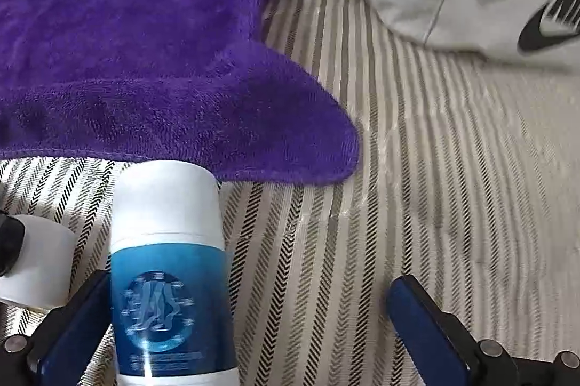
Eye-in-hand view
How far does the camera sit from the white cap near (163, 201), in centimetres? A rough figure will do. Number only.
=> 9
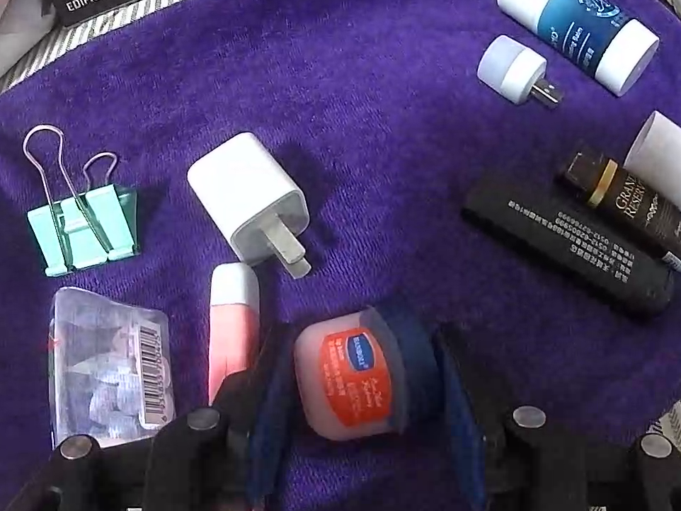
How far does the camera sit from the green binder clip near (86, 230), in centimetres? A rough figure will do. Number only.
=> 13
